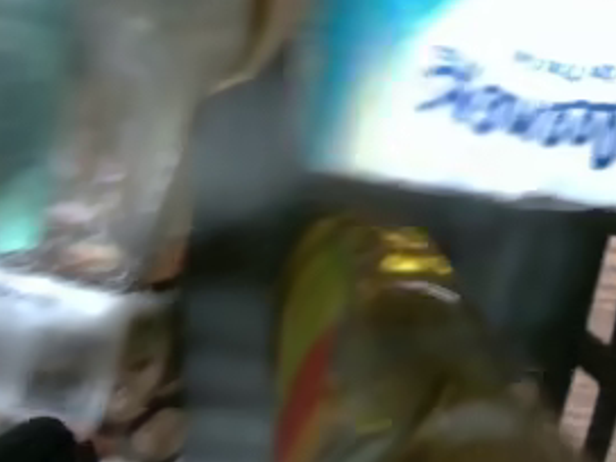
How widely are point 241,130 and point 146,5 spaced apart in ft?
0.12

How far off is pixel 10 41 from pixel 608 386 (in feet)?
0.48

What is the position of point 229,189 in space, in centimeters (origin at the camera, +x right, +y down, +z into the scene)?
(-1.9, -1.1, 19.3)

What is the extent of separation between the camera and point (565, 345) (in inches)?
7.57

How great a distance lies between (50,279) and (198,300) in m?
0.04

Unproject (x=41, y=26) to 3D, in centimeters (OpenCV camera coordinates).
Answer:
(-4.7, -3.7, 14.1)

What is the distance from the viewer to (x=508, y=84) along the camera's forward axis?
0.08 metres

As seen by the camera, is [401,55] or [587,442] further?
[587,442]

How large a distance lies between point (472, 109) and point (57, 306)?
11.7 cm

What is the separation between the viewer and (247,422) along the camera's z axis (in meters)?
0.21

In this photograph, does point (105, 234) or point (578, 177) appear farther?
point (105, 234)

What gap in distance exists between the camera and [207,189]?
0.633ft

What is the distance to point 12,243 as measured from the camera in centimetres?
14.9

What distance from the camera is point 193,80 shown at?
17.5cm

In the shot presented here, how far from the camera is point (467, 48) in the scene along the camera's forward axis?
0.08 meters

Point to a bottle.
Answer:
(408, 404)

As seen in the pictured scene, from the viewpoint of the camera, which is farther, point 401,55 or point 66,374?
point 66,374

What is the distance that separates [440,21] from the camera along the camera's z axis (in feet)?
0.26
